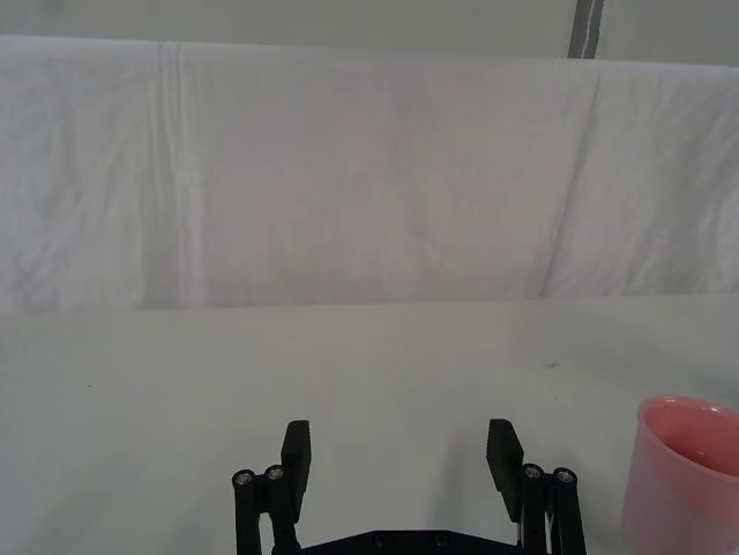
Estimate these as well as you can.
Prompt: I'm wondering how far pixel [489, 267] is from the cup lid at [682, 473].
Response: I'd say 423 mm.

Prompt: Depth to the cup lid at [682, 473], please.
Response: Close to 229 mm.

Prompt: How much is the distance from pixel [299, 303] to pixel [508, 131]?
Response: Roughly 346 mm.

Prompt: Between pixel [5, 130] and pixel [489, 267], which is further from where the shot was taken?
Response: Farther: pixel [489, 267]

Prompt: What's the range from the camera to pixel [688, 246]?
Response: About 662 mm from the camera.

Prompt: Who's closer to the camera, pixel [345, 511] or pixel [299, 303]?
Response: Pixel [345, 511] sits closer.

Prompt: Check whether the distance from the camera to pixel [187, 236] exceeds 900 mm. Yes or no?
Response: No.

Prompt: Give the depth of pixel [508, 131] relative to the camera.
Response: Its depth is about 557 mm.

